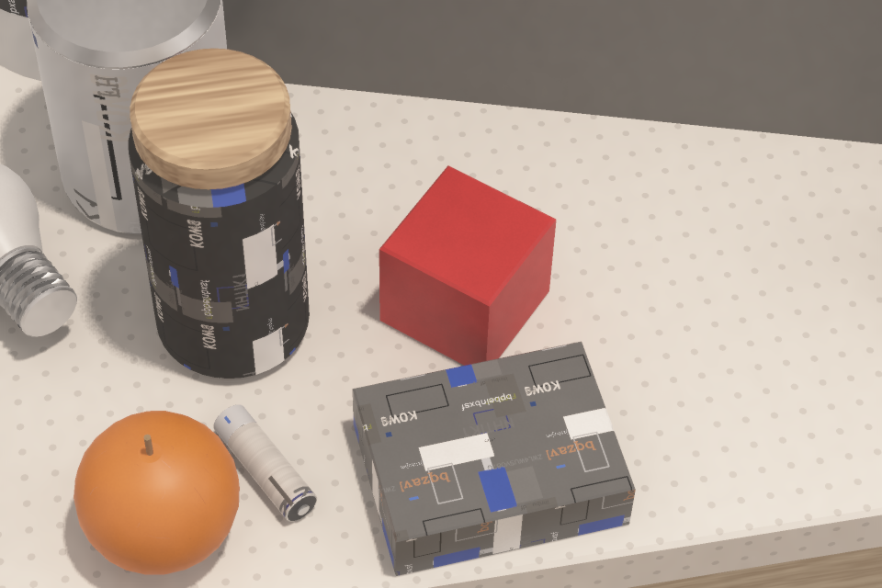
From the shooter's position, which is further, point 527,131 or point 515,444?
point 527,131

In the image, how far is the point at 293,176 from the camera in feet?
2.481

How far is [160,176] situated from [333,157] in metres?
0.168

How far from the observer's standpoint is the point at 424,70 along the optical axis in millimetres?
906

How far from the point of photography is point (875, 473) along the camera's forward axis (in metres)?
0.812

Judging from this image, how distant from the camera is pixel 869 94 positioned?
885 mm

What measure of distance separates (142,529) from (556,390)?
6.52 inches

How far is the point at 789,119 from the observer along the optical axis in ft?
2.965

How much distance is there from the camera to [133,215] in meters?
0.858

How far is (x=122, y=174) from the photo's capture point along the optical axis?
837 mm

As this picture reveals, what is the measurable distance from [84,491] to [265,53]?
0.241m

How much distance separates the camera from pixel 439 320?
0.823m

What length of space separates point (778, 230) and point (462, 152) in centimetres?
13.8

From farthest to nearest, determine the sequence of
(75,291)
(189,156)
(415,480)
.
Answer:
(75,291)
(415,480)
(189,156)

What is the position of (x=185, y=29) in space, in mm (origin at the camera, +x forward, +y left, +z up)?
(793, 96, 99)

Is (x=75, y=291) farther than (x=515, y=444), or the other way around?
(x=75, y=291)

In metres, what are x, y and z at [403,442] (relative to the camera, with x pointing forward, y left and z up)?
(0.785, 0.014, -0.055)
